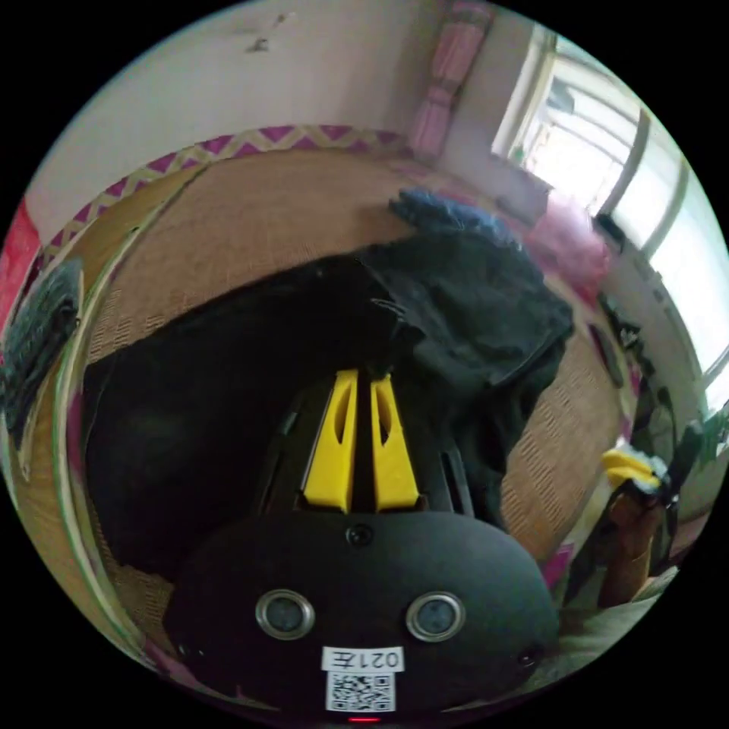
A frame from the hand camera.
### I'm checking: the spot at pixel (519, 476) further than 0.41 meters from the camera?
No.

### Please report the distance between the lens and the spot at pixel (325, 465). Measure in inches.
2.8 inches.

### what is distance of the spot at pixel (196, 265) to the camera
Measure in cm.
25.9 centimeters.

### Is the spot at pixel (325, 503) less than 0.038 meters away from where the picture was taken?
No.

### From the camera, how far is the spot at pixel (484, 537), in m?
0.044 meters.

